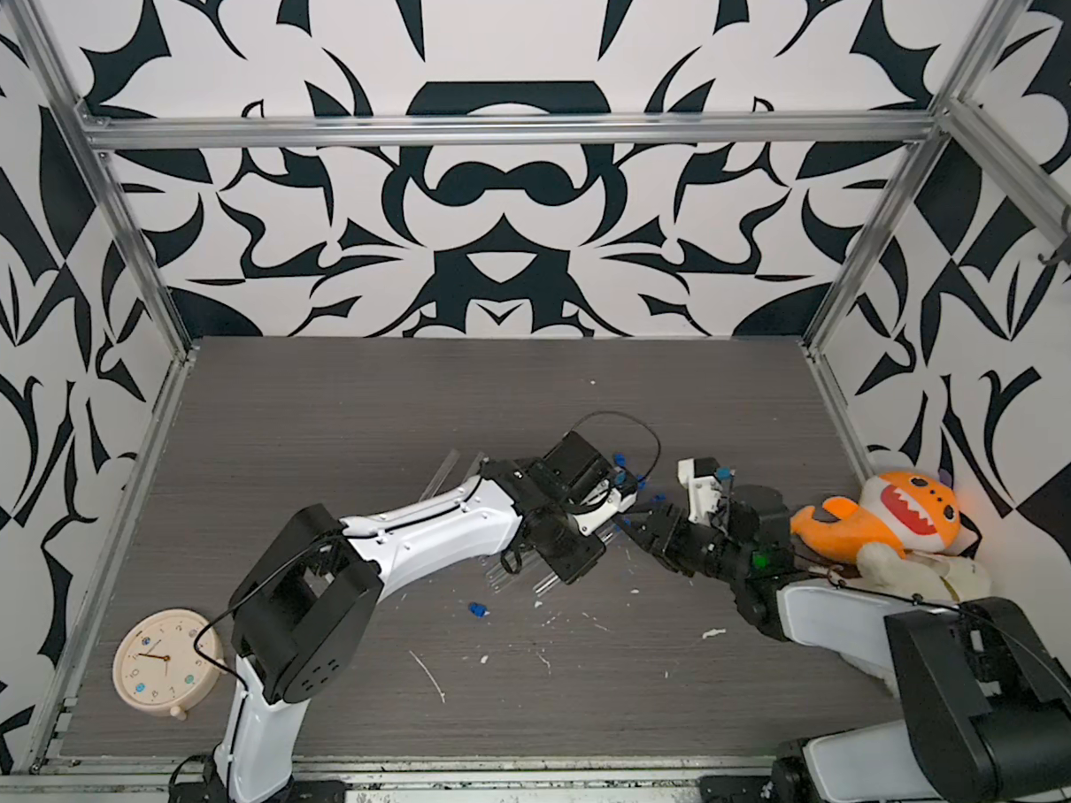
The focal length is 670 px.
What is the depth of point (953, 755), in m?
0.449
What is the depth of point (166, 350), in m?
1.267
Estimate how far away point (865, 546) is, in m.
0.841
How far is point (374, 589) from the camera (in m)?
0.485
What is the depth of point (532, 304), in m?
1.240
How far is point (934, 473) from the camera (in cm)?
98.1
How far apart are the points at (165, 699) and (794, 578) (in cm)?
73.3
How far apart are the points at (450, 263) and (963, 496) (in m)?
0.845
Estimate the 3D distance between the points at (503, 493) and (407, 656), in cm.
35.5
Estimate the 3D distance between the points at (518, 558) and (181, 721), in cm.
46.2
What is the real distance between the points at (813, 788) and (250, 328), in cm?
110.3
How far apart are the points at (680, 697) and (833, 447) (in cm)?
53.9
